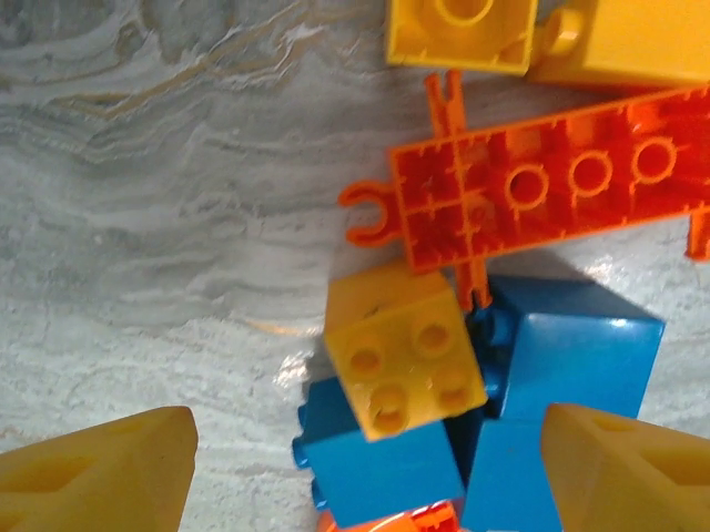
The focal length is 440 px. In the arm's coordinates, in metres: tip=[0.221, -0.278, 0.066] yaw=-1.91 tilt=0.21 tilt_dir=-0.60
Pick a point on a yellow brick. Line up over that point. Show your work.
Yellow brick: pixel (397, 344)
Spot straight below the gripper: (363, 401)
Gap right in the image ≈ 0.008 m
Gap up in the image ≈ 0.014 m
Image right, in the arm's axes = (cos(yaw), sin(yaw)) = (cos(-1.91), sin(-1.91)) = (-0.333, -0.943)
Image up, in the arm's axes = (-sin(yaw), cos(yaw)) = (0.943, -0.333)
Move = gap right × image right + gap up × image up = 0.008 × (-0.333, -0.943) + 0.014 × (0.943, -0.333) = (0.011, -0.012) m
Target = tip + move = (0.221, -0.278) + (0.011, -0.012) = (0.232, -0.290) m
Length of the move = √(0.011² + (-0.012)²) = 0.016 m
Already lined up (within 0.02 m)? 0.016 < 0.02, so yes
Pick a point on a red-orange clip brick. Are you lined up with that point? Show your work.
Red-orange clip brick: pixel (536, 182)
Spot straight below the gripper: (363, 401)
Gap right in the image ≈ 0.044 m
Gap up in the image ≈ 0.050 m
Image right, in the arm's axes = (cos(yaw), sin(yaw)) = (cos(-1.91), sin(-1.91)) = (-0.333, -0.943)
Image up, in the arm's axes = (-sin(yaw), cos(yaw)) = (0.943, -0.333)
Move = gap right × image right + gap up × image up = 0.044 × (-0.333, -0.943) + 0.050 × (0.943, -0.333) = (0.032, -0.058) m
Target = tip + move = (0.221, -0.278) + (0.032, -0.058) = (0.253, -0.336) m
Length of the move = √(0.032² + (-0.058)²) = 0.066 m
Lined up (within 0.02 m)? 0.066 ≥ 0.02, so no
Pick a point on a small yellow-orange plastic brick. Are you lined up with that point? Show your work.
Small yellow-orange plastic brick: pixel (445, 33)
Spot straight below the gripper: (363, 401)
Gap right in the image ≈ 0.019 m
Gap up in the image ≈ 0.083 m
Image right, in the arm's axes = (cos(yaw), sin(yaw)) = (cos(-1.91), sin(-1.91)) = (-0.333, -0.943)
Image up, in the arm's axes = (-sin(yaw), cos(yaw)) = (0.943, -0.333)
Move = gap right × image right + gap up × image up = 0.019 × (-0.333, -0.943) + 0.083 × (0.943, -0.333) = (0.072, -0.046) m
Target = tip + move = (0.221, -0.278) + (0.072, -0.046) = (0.293, -0.324) m
Length of the move = √(0.072² + (-0.046)²) = 0.085 m
Lined up (within 0.02 m)? 0.085 ≥ 0.02, so no
